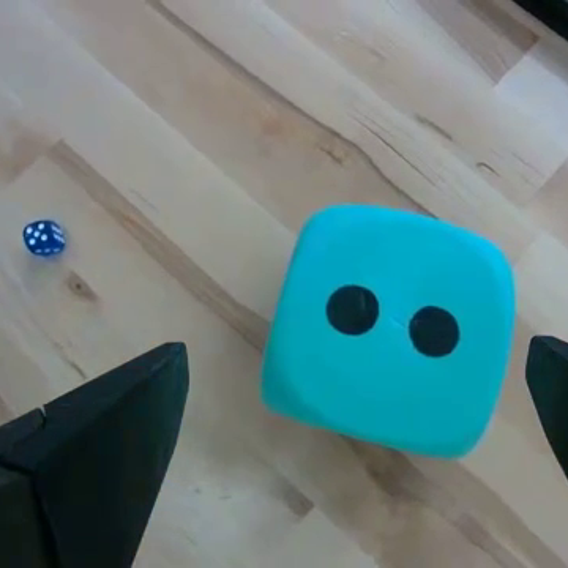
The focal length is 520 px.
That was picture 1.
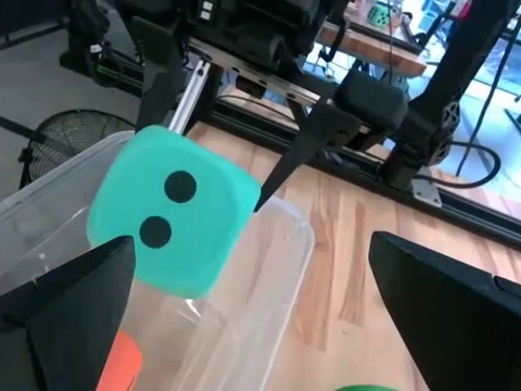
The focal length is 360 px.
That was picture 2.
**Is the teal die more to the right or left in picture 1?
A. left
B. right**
B.

